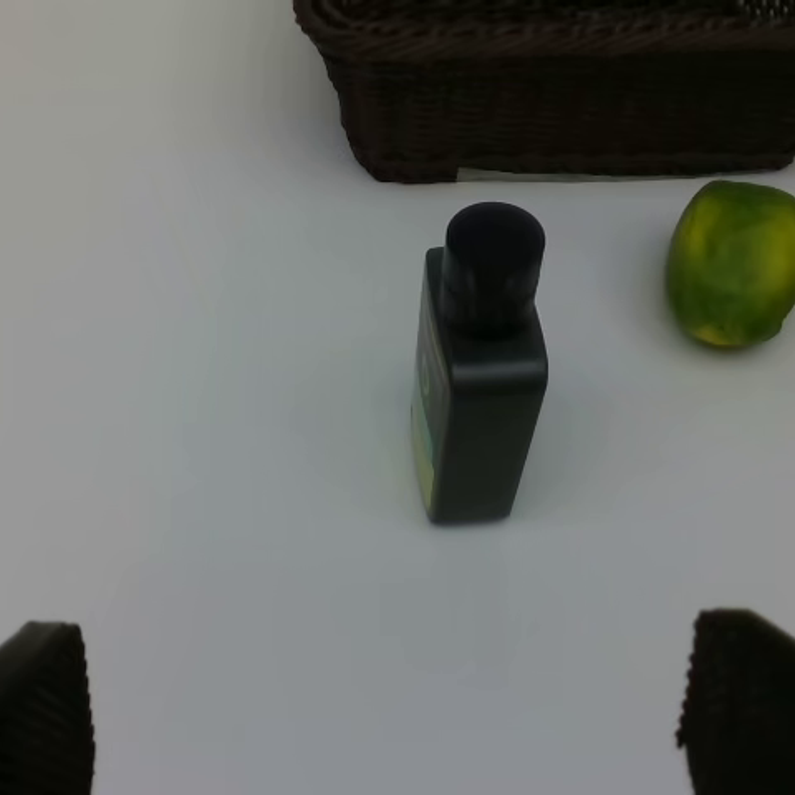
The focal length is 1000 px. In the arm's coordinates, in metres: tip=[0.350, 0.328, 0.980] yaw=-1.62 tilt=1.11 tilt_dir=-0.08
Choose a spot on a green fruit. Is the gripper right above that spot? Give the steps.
Green fruit: pixel (739, 264)
Going straight down, the gripper lands: below the image
Gap right in the image ≈ 0.173 m
Gap up in the image ≈ 0.268 m
Image right, in the arm's axes = (cos(yaw), sin(yaw)) = (cos(-1.62), sin(-1.62)) = (-0.049, -0.999)
Image up, in the arm's axes = (-sin(yaw), cos(yaw)) = (0.999, -0.049)
Move = gap right × image right + gap up × image up = 0.173 × (-0.049, -0.999) + 0.268 × (0.999, -0.049) = (0.259, -0.186) m
New position = tip + move = (0.350, 0.328) + (0.259, -0.186) = (0.609, 0.142) m
Distance to move = √(0.259² + (-0.186)²) = 0.319 m
Lined up (within 0.02 m)? 0.319 ≥ 0.02, so no
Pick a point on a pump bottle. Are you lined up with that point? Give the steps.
Pump bottle: pixel (481, 398)
Going straight down, the gripper lands: below the image
Gap right in the image ≈ 0.048 m
Gap up in the image ≈ 0.164 m
Image right, in the arm's axes = (cos(yaw), sin(yaw)) = (cos(-1.62), sin(-1.62)) = (-0.049, -0.999)
Image up, in the arm's axes = (-sin(yaw), cos(yaw)) = (0.999, -0.049)
Move = gap right × image right + gap up × image up = 0.048 × (-0.049, -0.999) + 0.164 × (0.999, -0.049) = (0.161, -0.056) m
New position = tip + move = (0.350, 0.328) + (0.161, -0.056) = (0.511, 0.272) m
Distance to move = √(0.161² + (-0.056)²) = 0.170 m
Lined up (within 0.02 m)? 0.170 ≥ 0.02, so no
